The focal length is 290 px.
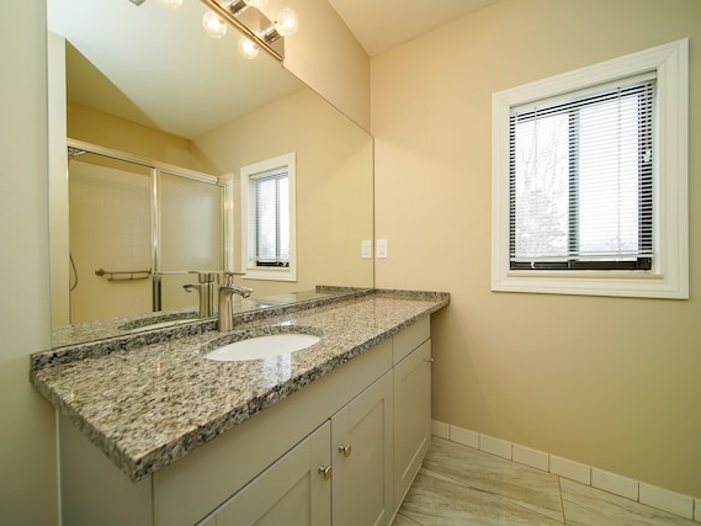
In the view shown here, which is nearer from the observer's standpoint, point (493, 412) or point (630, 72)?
point (630, 72)

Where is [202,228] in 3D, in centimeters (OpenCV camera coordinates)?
(-56, -13, 108)

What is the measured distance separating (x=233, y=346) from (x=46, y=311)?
0.50 m

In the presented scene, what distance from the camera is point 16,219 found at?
65cm

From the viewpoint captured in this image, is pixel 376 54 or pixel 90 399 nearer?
pixel 90 399

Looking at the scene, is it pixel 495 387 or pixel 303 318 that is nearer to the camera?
pixel 303 318

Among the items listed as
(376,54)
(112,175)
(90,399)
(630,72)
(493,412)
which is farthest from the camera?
(376,54)

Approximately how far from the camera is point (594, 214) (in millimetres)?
1414

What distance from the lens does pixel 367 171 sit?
2013 mm

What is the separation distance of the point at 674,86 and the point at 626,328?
1051mm

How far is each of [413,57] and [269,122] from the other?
3.75ft

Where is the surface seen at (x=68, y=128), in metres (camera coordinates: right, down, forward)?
(-0.73, -0.35, 0.74)

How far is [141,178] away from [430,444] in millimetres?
1883

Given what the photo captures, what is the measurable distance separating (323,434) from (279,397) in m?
0.26

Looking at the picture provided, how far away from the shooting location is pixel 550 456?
1494 mm

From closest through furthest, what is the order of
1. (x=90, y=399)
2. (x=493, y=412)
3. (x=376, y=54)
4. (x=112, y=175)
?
(x=90, y=399) → (x=112, y=175) → (x=493, y=412) → (x=376, y=54)

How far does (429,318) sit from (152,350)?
4.23 feet

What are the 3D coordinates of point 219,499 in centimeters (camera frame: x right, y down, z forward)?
(-23, 42, 51)

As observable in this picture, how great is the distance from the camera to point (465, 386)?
171 cm

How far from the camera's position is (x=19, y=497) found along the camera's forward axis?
2.11 feet

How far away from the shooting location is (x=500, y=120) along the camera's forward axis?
1.58 m

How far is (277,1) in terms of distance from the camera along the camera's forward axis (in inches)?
53.4

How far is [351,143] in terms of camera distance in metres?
1.92
